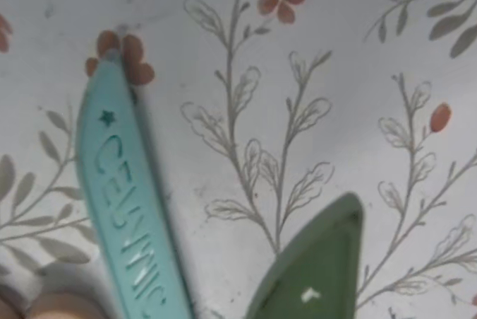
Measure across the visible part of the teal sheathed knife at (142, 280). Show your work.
Physical size ~ 2.1 cm
Opposite edges: (113, 288), (182, 270)
Size in the image = sqrt((182 - 113)**2 + (288 - 270)**2) = 71 px
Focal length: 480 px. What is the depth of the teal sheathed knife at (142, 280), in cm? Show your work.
Distance from the camera = focal length * physical size / size in the image = 480 * 2.1 / 71 = 14.2 cm
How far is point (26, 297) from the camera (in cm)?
14.0
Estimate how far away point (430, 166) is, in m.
0.145
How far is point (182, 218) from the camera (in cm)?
13.9
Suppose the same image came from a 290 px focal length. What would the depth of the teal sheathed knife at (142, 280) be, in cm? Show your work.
Distance from the camera = focal length * physical size / size in the image = 290 * 2.1 / 71 = 8.6 cm
